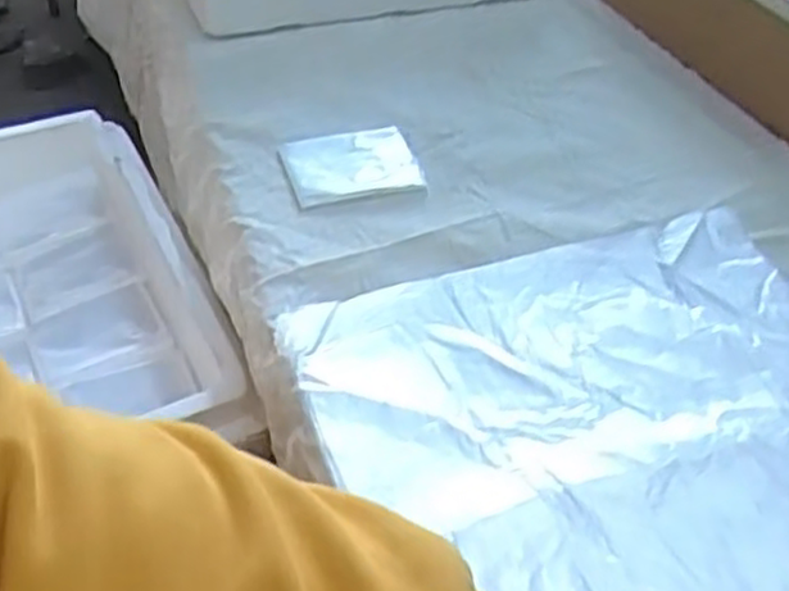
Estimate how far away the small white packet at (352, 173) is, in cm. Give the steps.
Edges: (286, 178), (414, 155)
Physical span ≈ 8.6 cm
Span in pixels = √((414 − 286)² + (178 − 155)²) = 130 px
Focal length ≈ 900 px
Depth = focal length × physical span ÷ span in pixels = 900 × 8.6 ÷ 130 = 59.5 cm
